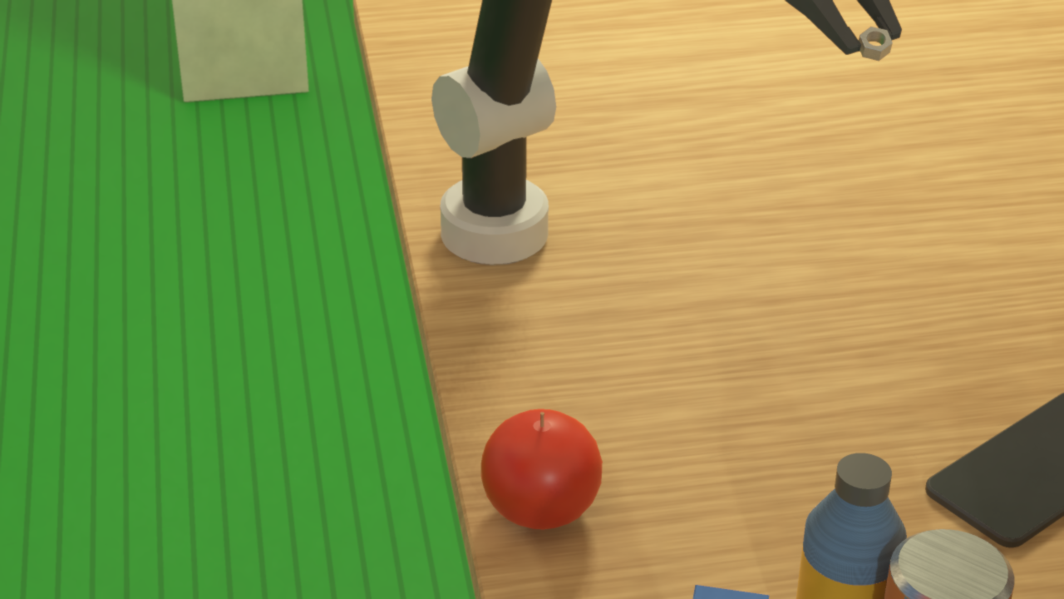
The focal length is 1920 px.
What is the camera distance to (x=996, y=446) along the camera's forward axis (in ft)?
4.220

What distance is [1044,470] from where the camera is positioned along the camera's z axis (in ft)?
4.156

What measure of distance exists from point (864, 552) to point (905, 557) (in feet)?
0.093

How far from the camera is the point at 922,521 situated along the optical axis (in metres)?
1.239

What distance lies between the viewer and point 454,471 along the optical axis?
1.278 metres

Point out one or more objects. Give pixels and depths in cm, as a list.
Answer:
- nut (873, 50): 105.3 cm

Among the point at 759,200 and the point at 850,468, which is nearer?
the point at 850,468

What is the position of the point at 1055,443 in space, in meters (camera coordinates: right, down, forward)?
(0.351, 0.097, 1.289)

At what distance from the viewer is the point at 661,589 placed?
118.8cm

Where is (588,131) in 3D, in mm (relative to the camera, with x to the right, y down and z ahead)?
(47, -142, 1625)

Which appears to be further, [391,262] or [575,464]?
[391,262]

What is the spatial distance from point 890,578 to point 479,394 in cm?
39.2

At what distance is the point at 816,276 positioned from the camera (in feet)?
4.779

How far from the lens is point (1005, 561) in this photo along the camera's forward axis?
103.5cm

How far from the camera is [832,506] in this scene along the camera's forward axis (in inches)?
41.94

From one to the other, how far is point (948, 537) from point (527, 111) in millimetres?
502

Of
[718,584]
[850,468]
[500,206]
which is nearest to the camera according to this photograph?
[850,468]

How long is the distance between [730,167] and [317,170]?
4.646 feet
